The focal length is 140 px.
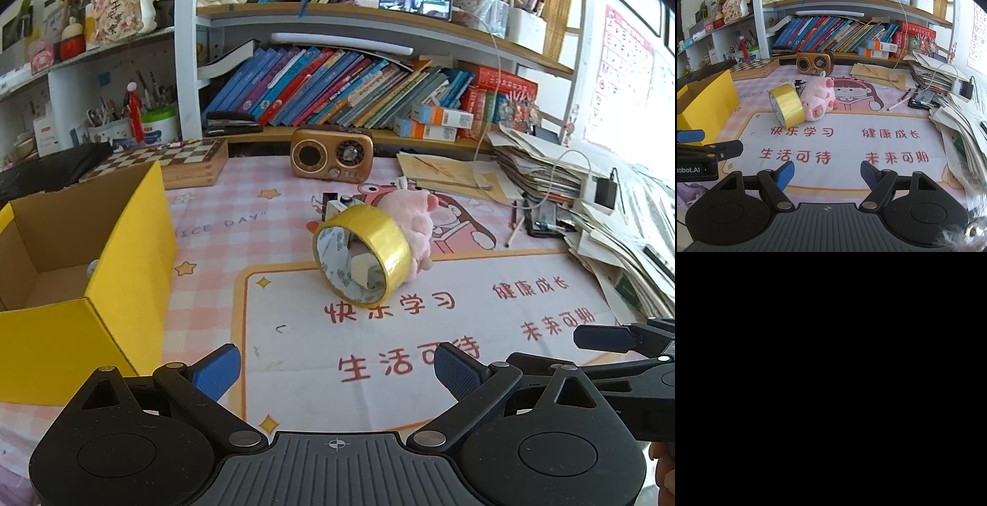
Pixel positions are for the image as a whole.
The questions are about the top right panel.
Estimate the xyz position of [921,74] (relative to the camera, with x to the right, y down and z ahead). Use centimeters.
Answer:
(34.6, -19.8, 41.8)

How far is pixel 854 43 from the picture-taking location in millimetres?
594

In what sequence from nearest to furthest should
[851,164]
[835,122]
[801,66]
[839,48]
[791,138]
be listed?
[851,164], [791,138], [835,122], [801,66], [839,48]

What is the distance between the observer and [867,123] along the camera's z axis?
1.020 ft

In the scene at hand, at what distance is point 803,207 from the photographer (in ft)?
0.180

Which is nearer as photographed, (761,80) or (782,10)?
(761,80)

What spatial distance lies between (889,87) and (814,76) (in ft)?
0.873

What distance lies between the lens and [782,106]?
0.249 metres

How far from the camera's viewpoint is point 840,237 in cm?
3.9

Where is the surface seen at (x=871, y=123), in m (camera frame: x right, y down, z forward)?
(0.099, -0.011, 0.309)

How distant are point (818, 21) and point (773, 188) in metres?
0.712

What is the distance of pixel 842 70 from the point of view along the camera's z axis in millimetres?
540

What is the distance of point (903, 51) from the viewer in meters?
0.567

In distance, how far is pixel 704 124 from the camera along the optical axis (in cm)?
23.8

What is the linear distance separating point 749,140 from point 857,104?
0.901ft

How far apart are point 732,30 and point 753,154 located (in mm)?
1023

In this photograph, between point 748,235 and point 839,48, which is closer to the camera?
point 748,235
